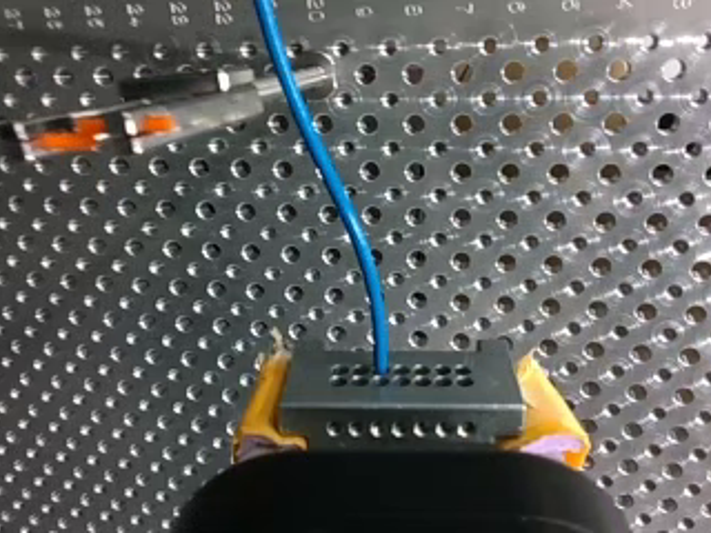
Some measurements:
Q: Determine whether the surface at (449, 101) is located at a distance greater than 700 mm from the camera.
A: no
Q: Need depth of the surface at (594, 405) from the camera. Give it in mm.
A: roughly 305 mm
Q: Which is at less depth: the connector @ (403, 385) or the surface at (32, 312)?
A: the connector @ (403, 385)
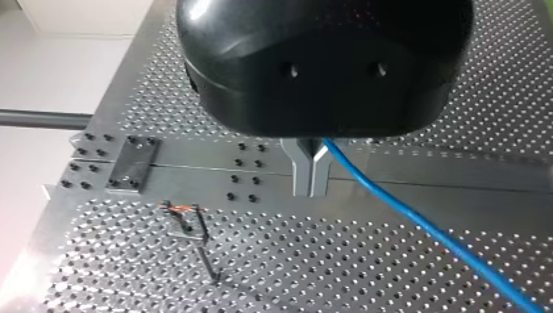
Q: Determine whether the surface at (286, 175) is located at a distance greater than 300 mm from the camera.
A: yes
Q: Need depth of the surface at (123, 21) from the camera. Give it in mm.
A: roughly 1842 mm
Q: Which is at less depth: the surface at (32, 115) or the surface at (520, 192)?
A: the surface at (520, 192)
